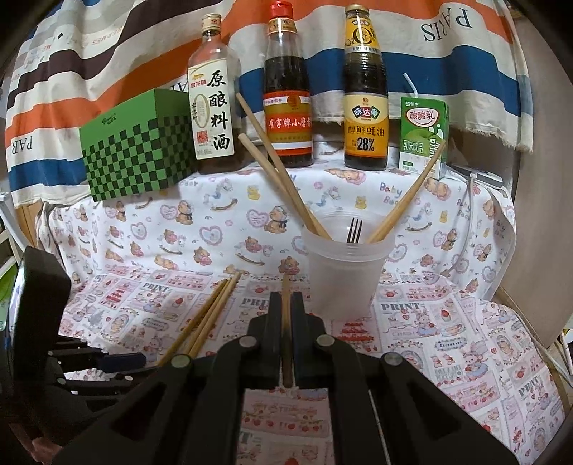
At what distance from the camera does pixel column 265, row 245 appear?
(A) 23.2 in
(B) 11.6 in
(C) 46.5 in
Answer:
(B)
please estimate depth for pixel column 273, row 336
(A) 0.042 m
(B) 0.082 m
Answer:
(B)
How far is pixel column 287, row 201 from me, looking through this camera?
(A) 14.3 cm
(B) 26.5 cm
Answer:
(B)
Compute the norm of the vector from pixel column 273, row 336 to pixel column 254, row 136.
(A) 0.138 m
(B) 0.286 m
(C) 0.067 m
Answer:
(B)
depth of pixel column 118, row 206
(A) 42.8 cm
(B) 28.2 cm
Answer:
(B)
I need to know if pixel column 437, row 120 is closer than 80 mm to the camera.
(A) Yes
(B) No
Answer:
(B)
